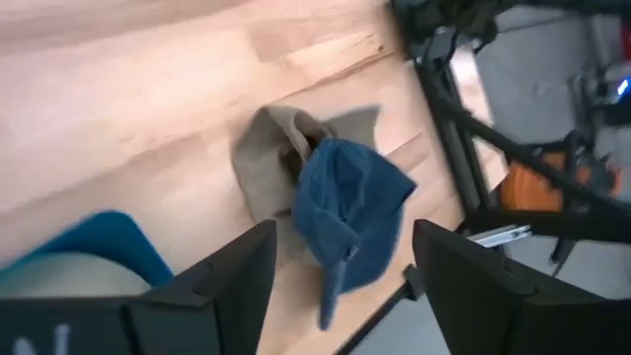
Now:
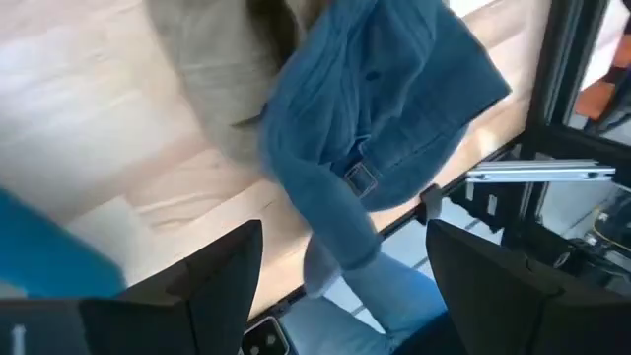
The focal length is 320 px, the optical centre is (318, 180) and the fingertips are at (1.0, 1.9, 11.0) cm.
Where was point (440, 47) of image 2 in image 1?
[373, 166]
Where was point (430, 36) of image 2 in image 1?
[366, 161]
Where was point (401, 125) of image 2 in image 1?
[364, 211]
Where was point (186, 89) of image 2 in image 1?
[248, 201]
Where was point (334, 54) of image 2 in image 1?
[321, 169]
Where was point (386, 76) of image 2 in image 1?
[350, 185]
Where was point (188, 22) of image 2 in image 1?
[251, 164]
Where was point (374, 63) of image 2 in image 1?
[341, 178]
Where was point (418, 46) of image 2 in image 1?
[360, 165]
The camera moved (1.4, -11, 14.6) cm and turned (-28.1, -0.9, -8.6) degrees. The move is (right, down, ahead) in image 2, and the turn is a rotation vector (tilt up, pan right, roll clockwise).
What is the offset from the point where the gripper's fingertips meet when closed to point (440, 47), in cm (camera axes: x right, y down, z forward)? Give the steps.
Match in image 1: (373, 166)
Lens distortion: small
Without the rotation = (373, 166) rotated by (28.1, 0.9, 8.6) degrees = (402, 2)
Disparity in y = 2 − 47 = -45 px
Pixels from centre = 2 − 180 = -178 px
Depth = (focal length × move down − pixels from centre × move ahead) / disparity = (320 × (-11) − (-178) × 14.6) / (-45) = (-3520 − (-2598.8)) / (-45) = -921.2 / (-45) = 20.5 cm
Right of the camera = (x − centre x) × depth / focal length = (440 − 318) × 20.5 / 320 = 7.8 cm
Down from the camera = (y − centre y) × depth / focal length = (47 − 180) × 20.5 / 320 = -8.5 cm
From the fingertips = (right, down, depth) − fingertips = (7.8, -8.5, 20.5) − (1.0, 1.9, 11.0) = (6.8, -10.4, 9.5) cm
Is that point where the fingertips would close? no
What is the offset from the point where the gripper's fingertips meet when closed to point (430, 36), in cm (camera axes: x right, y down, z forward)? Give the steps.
Match in image 1: (366, 161)
Lens distortion: small
Without the rotation = (366, 161) rotated by (28.1, 0.9, 8.6) degrees = (396, -6)
Disparity in y = -6 − 36 = -42 px
Pixels from centre = -6 − 180 = -186 px
Depth = (focal length × move down − pixels from centre × move ahead) / disparity = (320 × (-11) − (-186) × 14.6) / (-42) = (-3520 − (-2715.6)) / (-42) = -804.4 / (-42) = 19.2 cm
Right of the camera = (x − centre x) × depth / focal length = (430 − 318) × 19.2 / 320 = 6.7 cm
Down from the camera = (y − centre y) × depth / focal length = (36 − 180) × 19.2 / 320 = -8.6 cm
From the fingertips = (right, down, depth) − fingertips = (6.7, -8.6, 19.2) − (1.0, 1.9, 11.0) = (5.7, -10.5, 8.2) cm
Is that point where the fingertips would close? no
